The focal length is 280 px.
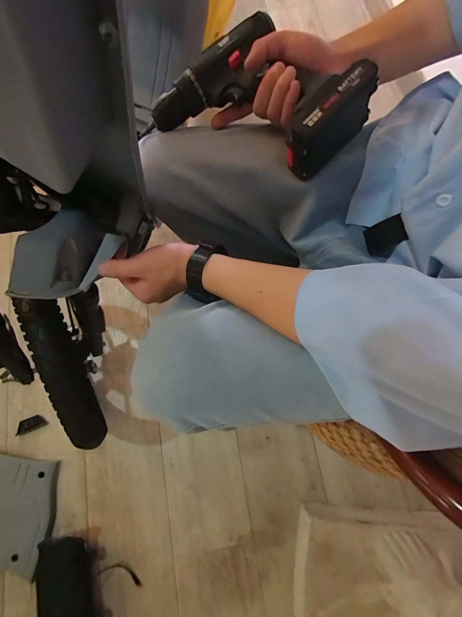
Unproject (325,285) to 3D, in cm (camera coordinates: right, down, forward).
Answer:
(8.0, -2.0, 23.6)

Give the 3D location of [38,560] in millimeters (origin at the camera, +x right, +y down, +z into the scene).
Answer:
(-450, 589, 652)

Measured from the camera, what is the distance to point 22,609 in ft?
2.046

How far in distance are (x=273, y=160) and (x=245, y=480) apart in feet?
2.391

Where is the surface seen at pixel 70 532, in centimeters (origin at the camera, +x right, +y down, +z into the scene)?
(-39.4, 55.0, 68.3)

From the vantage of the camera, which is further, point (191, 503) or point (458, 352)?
point (191, 503)

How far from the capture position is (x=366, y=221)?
0.380 metres

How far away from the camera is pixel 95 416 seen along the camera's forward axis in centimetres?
58.4

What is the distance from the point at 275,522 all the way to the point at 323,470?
0.176 metres

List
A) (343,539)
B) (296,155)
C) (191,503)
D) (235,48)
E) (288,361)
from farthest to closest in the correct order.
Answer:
(191,503), (343,539), (235,48), (296,155), (288,361)

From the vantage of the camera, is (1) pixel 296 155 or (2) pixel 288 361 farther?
(1) pixel 296 155

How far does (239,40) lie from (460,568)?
1.040 m

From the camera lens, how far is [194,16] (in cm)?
59.3

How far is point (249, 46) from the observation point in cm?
32.9

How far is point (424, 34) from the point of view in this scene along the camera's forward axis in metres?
0.307

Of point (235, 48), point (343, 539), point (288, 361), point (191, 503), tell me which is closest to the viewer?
point (288, 361)

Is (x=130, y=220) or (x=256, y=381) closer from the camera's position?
(x=256, y=381)

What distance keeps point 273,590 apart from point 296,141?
0.936 m

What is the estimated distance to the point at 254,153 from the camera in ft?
1.181

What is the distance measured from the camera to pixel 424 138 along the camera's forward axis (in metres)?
0.325

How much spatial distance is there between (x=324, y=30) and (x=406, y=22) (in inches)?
49.68

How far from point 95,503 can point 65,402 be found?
13.14 inches

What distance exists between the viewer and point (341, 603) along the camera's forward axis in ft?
1.908
